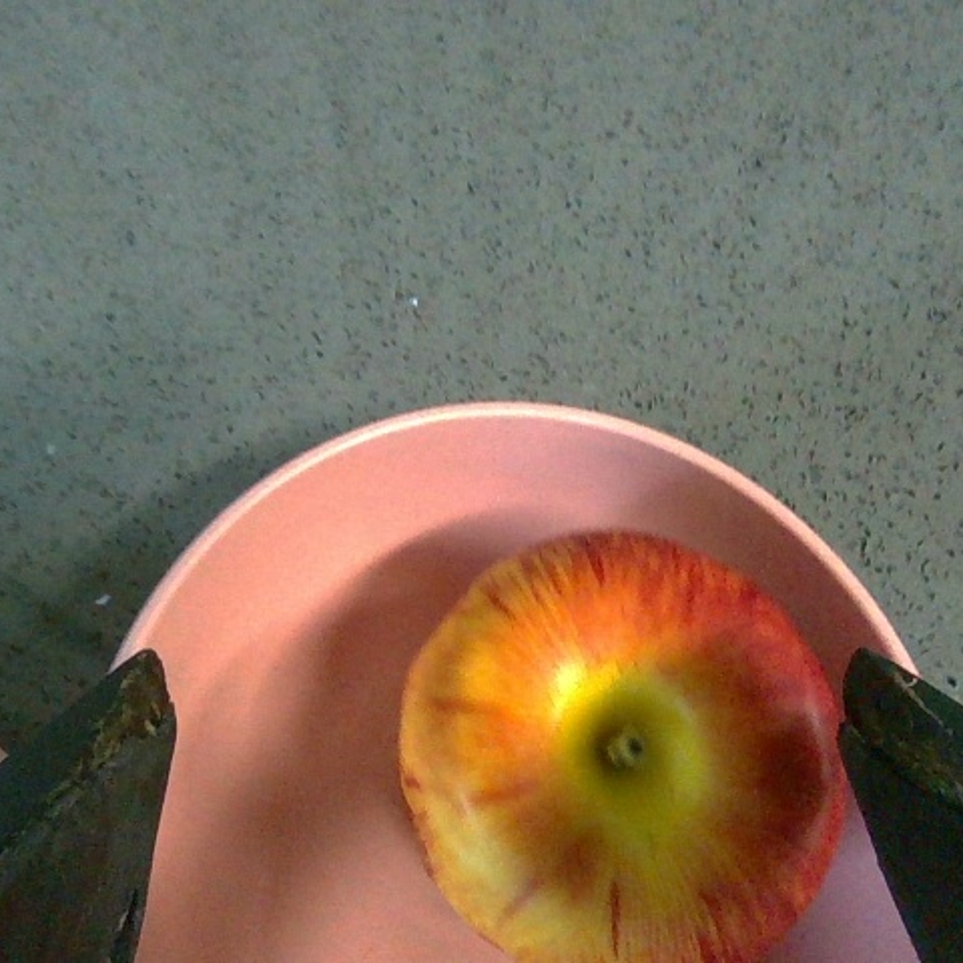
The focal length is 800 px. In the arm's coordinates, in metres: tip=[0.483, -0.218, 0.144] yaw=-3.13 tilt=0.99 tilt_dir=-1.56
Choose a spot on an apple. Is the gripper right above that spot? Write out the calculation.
Apple: at (626, 783)
Spot straight below the gripper: (479, 683)
Gap right in the picture ≈ 0.019 m
Gap up in the picture ≈ -0.013 m
Picture right, in the arm's axes = (cos(yaw), sin(yaw)) = (cos(-3.13), sin(-3.13)) = (-1.000, -0.012)
Picture up, in the arm's axes = (-sin(yaw), cos(yaw)) = (0.012, -1.000)
Move = gap right × picture right + gap up × picture up = 0.019 × (-1.000, -0.012) + (-0.013) × (0.012, -1.000) = (-0.019, 0.013) m
Target = tip + move = (0.483, -0.218) + (-0.019, 0.013) = (0.464, -0.205) m
Distance to move = √((-0.019)² + 0.013²) = 0.023 m
Lined up (within 0.02 m)? 0.023 ≥ 0.02, so no
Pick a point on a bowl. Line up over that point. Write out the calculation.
Bowl: at (291, 616)
Spot straight below the gripper: (479, 683)
Gap right in the picture ≈ -0.032 m
Gap up in the picture ≈ 0.021 m
Picture right, in the arm's axes = (cos(yaw), sin(yaw)) = (cos(-3.13), sin(-3.13)) = (-1.000, -0.012)
Picture up, in the arm's axes = (-sin(yaw), cos(yaw)) = (0.012, -1.000)
Move = gap right × picture right + gap up × picture up = -0.032 × (-1.000, -0.012) + 0.021 × (0.012, -1.000) = (0.032, -0.021) m
Target = tip + move = (0.483, -0.218) + (0.032, -0.021) = (0.515, -0.239) m
Distance to move = √(0.032² + (-0.021)²) = 0.038 m
Already lined up (within 0.02 m)? 0.038 ≥ 0.02, so no
